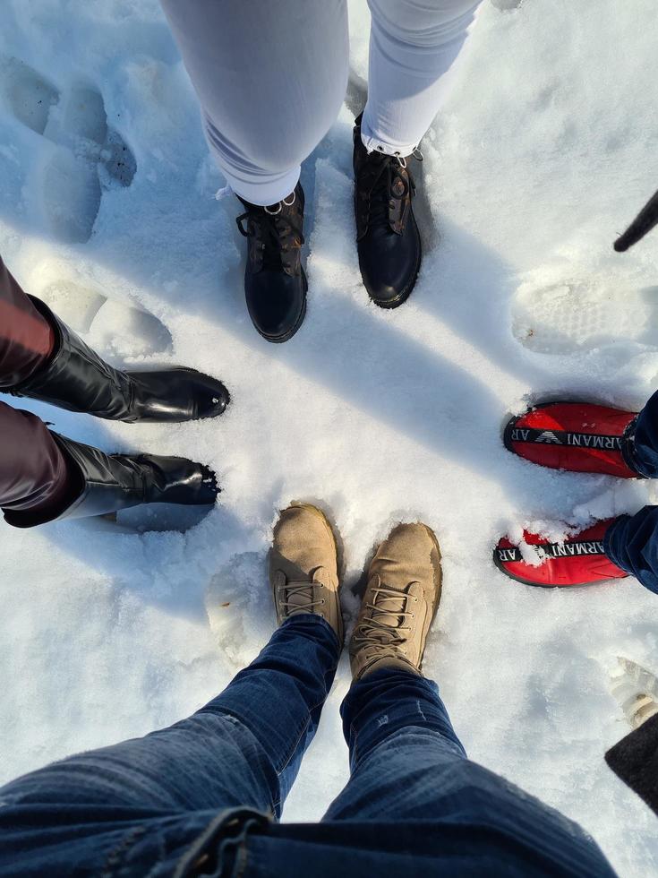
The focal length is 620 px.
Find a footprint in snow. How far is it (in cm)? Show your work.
Position in the image: (107, 321)
Opposite edges: (41, 288), (169, 351)
Span in pixels = √((169 - 41)² + (351 - 288)²) = 143 px
Actual span ≈ 23.7 cm
Distance from the camera = focal length · actual span / span in pixels = 620 · 23.7 / 143 = 102.8 cm
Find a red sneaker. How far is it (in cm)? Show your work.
Position in the image: (573, 438)
Opposite edges: (505, 429), (621, 443)
Span in pixels = √((621 - 505)² + (443 - 429)²) = 117 px
Actual span ≈ 17.9 cm
Distance from the camera = focal length · actual span / span in pixels = 620 · 17.9 / 117 = 94.9 cm
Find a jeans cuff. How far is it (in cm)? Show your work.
Position in the image: (314, 620)
Opposite edges: (291, 615), (342, 644)
Span in pixels = √((342 - 291)² + (644 - 615)²) = 59 px
Actual span ≈ 8.7 cm
Distance from the camera = focal length · actual span / span in pixels = 620 · 8.7 / 59 = 91.4 cm
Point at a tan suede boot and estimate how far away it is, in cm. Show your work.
Position in the image: (397, 601)
Opposite edges: (378, 669), (421, 524)
Span in pixels = √((421 - 378)² + (669 - 524)²) = 151 px
Actual span ≈ 23.0 cm
Distance from the camera = focal length · actual span / span in pixels = 620 · 23.0 / 151 = 94.4 cm
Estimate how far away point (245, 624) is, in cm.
101.4
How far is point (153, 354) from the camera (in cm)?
101.2
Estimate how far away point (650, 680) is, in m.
0.977
